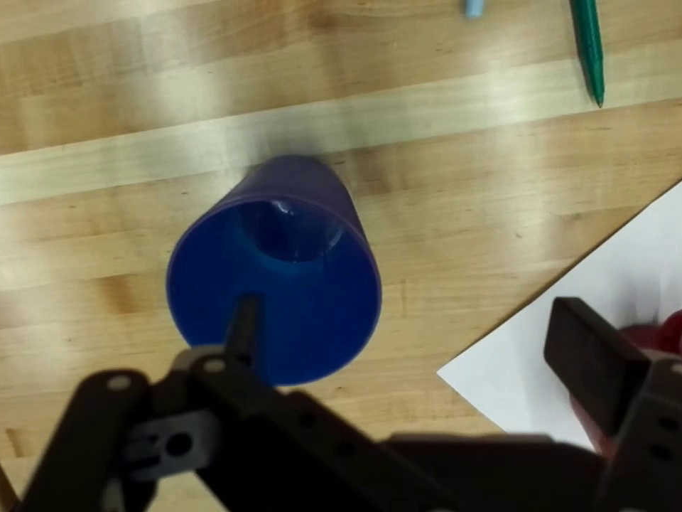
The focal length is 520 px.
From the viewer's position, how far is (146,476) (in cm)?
10.7

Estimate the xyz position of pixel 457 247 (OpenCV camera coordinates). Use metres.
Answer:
(0.064, -0.005, 0.290)

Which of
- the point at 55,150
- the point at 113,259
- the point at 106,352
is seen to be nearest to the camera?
the point at 55,150

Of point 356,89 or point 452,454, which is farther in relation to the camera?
point 356,89

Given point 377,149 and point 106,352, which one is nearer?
point 377,149

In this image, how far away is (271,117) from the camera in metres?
0.262

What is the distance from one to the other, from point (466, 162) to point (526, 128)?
33 mm

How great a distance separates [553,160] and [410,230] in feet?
0.260

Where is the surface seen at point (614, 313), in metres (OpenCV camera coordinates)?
(0.153, 0.032, 0.301)

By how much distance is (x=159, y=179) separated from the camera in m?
0.274

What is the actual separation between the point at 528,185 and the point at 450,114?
2.24 inches

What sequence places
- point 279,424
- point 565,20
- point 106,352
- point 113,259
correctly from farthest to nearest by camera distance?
1. point 106,352
2. point 113,259
3. point 565,20
4. point 279,424

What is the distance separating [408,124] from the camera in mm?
264

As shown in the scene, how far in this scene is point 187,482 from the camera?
1.187 ft

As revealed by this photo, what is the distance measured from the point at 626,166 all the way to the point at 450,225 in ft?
0.298

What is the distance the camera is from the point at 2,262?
293 millimetres

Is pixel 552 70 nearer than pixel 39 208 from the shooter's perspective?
Yes

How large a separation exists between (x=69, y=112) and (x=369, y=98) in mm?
152

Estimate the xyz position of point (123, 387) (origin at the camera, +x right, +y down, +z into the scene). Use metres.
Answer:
(-0.043, 0.026, 0.100)

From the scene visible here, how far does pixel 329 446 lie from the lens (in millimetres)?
83

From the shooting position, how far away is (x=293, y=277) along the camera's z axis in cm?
27.0

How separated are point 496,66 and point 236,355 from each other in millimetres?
200

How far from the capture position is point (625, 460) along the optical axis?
8.2cm
